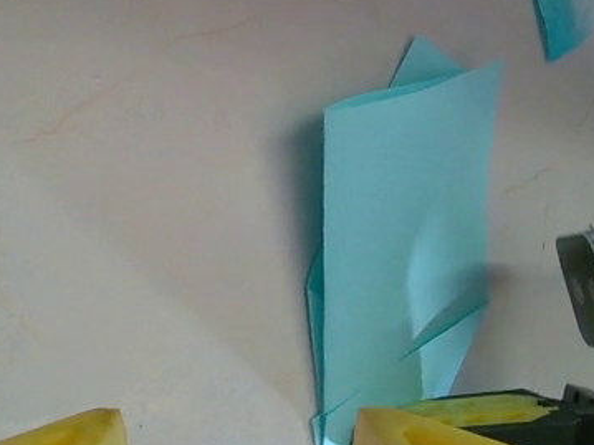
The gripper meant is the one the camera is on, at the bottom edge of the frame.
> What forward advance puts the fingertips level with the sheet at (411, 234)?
About 5.4 inches
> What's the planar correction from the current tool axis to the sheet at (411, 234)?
Right: 2.5 inches, down: 1.6 inches
